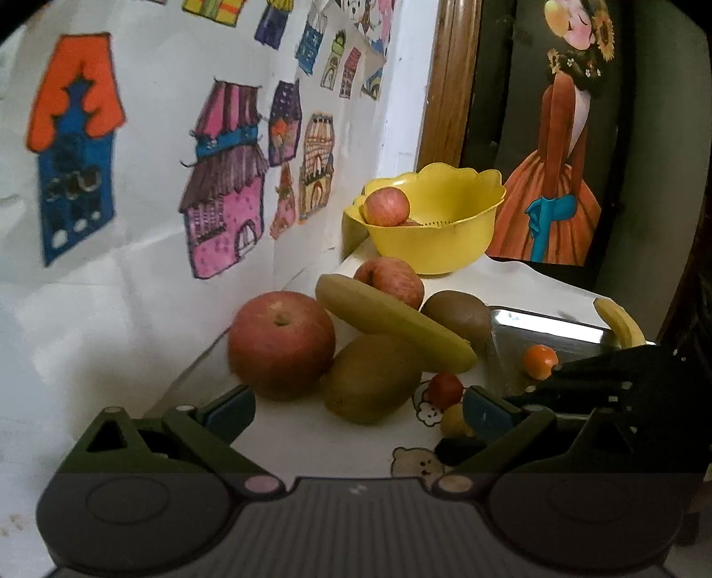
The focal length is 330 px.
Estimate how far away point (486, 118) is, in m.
0.676
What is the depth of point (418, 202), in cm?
50.2
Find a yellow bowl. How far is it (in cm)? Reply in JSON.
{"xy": [453, 203], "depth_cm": 48.4}
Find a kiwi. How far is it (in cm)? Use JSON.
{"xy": [377, 372], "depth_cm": 18.6}
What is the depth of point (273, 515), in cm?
4.9
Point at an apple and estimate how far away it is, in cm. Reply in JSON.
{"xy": [280, 338], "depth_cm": 18.1}
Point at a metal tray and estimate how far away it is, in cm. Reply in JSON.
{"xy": [517, 330], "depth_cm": 33.6}
